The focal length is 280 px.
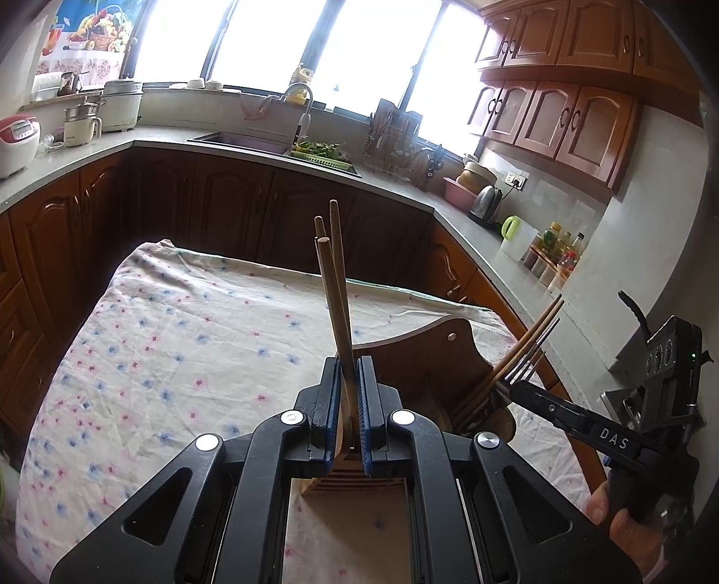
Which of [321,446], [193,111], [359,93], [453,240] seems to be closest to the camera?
[321,446]

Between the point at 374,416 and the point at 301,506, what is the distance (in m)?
0.198

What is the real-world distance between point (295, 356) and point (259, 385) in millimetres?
66

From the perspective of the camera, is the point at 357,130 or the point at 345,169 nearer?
the point at 345,169

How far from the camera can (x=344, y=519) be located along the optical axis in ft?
0.642

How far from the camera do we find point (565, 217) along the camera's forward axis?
3.207ft

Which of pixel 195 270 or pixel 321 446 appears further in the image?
pixel 195 270

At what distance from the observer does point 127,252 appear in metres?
1.099

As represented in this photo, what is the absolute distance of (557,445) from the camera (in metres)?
0.324

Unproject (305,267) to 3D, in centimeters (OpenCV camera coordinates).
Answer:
(-19.5, -13.0, 132.3)

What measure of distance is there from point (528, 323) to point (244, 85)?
76.73 inches

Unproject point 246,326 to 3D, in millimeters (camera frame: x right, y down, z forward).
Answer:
(-131, 42, 350)

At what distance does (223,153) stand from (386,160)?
863 mm

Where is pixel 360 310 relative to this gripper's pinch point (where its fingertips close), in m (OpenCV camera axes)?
(0.024, -0.010, 0.330)

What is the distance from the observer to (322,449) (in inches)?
2.72

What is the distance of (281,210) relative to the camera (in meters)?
1.133

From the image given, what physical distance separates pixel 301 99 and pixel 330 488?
1665mm

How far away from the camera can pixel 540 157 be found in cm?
87.7

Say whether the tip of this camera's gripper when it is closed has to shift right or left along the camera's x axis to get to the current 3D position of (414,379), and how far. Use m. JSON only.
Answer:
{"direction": "right", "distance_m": 0.052}

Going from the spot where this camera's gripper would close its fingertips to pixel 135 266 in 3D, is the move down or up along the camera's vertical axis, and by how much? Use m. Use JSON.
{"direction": "up", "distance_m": 0.081}

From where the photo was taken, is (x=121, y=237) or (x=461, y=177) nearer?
(x=121, y=237)

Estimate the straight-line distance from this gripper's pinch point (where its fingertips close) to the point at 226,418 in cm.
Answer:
18.7

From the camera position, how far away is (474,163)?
1370 millimetres

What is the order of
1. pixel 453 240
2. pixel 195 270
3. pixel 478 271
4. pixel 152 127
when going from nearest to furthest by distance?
pixel 195 270
pixel 478 271
pixel 453 240
pixel 152 127

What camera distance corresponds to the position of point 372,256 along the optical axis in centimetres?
130.8

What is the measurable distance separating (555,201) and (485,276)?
78.8cm

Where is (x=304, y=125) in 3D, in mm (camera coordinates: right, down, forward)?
(-220, -894, 1255)
